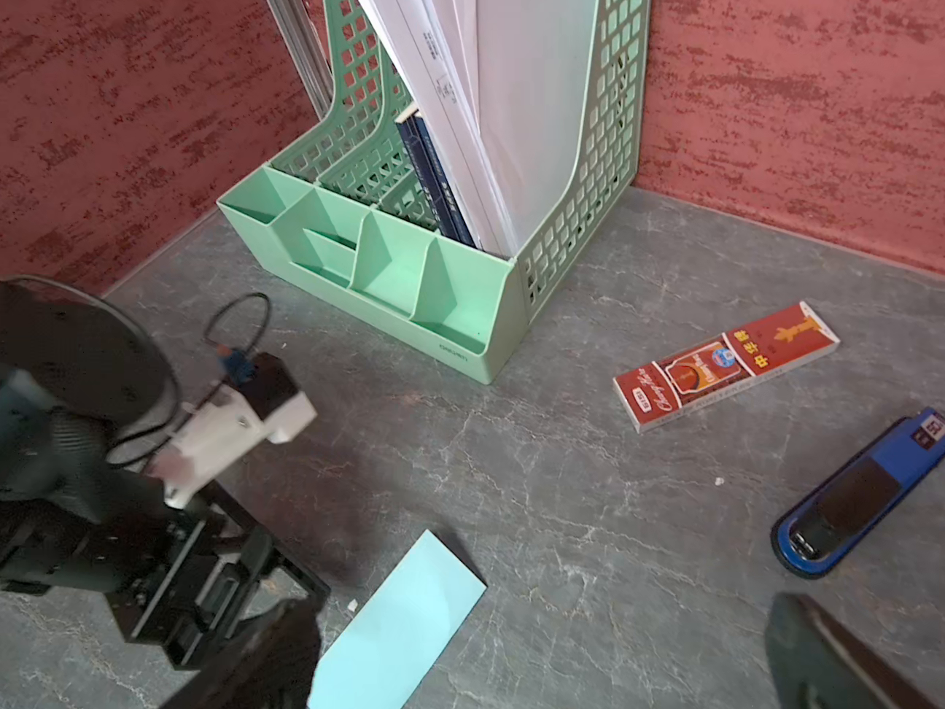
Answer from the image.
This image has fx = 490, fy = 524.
The blue stapler at (866, 495) and the paper at (398, 645) sit about 32.2 cm from each other.
Along the camera's viewing axis, the blue stapler at (866, 495) is 31.1 cm out.
The camera sees the paper at (398, 645) at a depth of 33.6 cm.
A ruler laid along the blue stapler at (866, 495) would read about 15.5 cm.
